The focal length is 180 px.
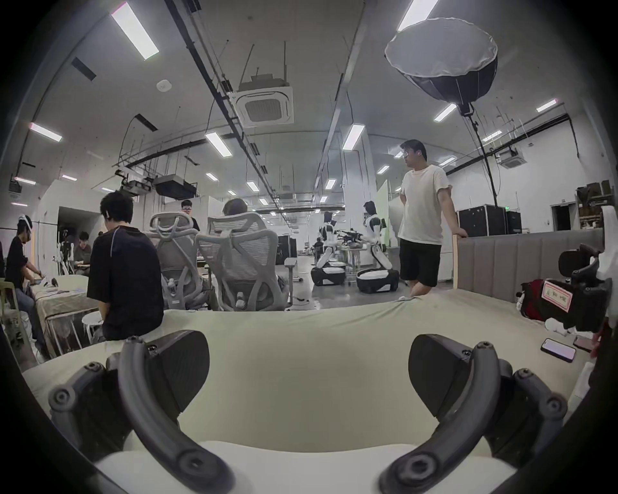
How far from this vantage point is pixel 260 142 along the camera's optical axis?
5.997 metres

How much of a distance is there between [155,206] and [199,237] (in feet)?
23.475

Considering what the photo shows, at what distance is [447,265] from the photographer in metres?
2.746

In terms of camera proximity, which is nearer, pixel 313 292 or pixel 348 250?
pixel 313 292

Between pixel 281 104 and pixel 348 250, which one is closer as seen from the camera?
pixel 281 104

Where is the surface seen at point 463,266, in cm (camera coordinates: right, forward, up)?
(100.8, 91.8, -12.2)

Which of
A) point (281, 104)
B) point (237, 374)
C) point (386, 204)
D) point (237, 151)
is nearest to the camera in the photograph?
point (237, 374)

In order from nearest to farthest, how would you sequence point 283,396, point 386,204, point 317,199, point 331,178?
point 283,396 < point 386,204 < point 331,178 < point 317,199

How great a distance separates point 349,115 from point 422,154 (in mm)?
4846

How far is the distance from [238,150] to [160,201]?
12.482 ft

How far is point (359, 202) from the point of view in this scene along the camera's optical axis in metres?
5.818

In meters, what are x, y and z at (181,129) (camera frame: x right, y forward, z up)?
(-3.913, 3.890, 3.606)

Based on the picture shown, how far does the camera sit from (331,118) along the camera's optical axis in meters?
4.843

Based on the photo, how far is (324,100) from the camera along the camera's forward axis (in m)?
4.032

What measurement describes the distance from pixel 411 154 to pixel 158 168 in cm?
799.5

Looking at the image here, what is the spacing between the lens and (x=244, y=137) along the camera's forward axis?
4156 millimetres

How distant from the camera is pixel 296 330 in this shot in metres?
0.721

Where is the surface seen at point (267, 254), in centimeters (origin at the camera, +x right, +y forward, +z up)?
(-23.8, 101.8, -3.8)

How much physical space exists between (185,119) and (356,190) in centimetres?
586.3

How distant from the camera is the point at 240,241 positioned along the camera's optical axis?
93.8 cm

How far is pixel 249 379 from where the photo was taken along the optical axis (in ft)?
1.314

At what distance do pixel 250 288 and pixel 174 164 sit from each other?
24.058 feet

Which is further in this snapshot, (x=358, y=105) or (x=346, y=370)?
(x=358, y=105)
